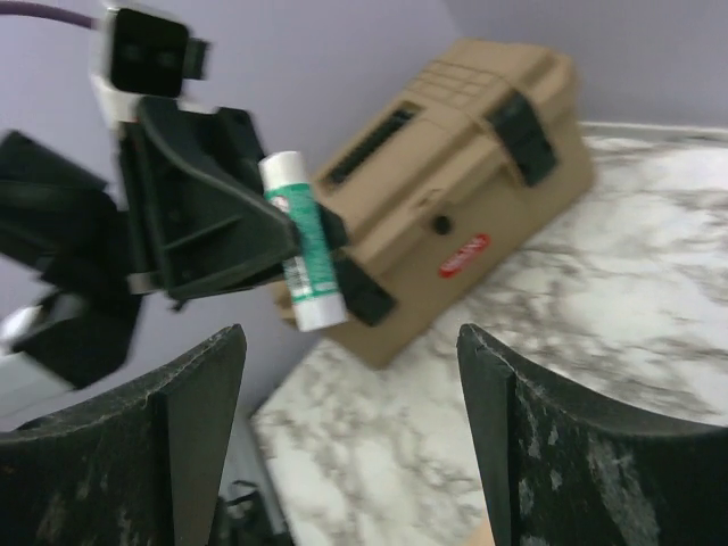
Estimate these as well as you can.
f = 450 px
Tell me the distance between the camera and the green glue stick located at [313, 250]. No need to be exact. ~7 inches
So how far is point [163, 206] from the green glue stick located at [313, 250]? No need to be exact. ~3 inches
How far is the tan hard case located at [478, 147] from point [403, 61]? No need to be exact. ~13 inches
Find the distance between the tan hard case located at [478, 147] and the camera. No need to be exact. ~20 inches
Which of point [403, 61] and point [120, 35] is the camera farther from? Point [403, 61]
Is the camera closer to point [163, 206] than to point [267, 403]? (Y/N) Y
